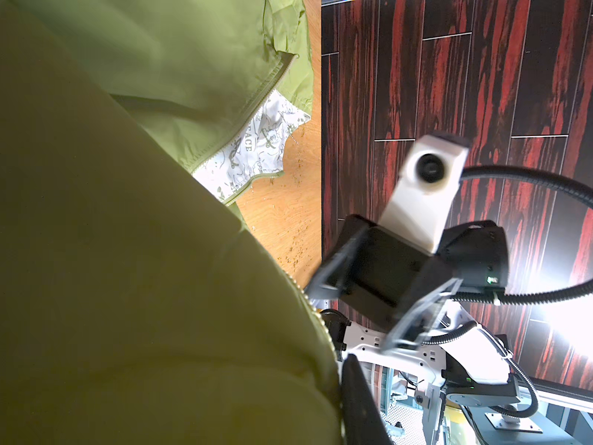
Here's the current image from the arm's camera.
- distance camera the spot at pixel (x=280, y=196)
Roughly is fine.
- About 534 millimetres.
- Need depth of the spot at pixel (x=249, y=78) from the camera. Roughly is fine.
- About 317 millimetres.
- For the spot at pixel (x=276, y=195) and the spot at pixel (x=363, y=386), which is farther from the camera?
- The spot at pixel (x=276, y=195).
